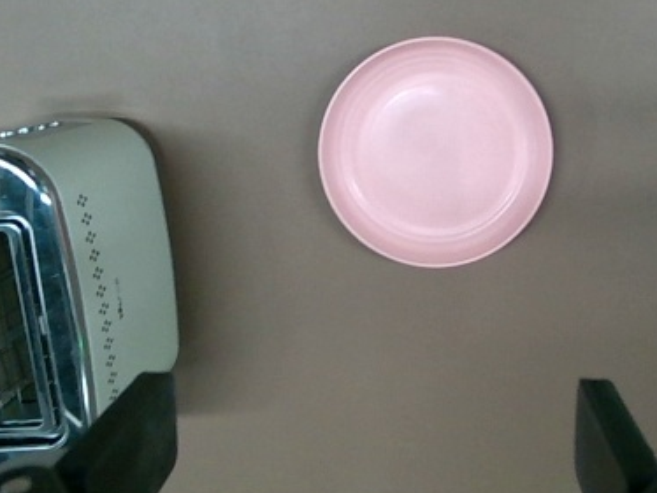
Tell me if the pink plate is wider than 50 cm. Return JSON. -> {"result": false}
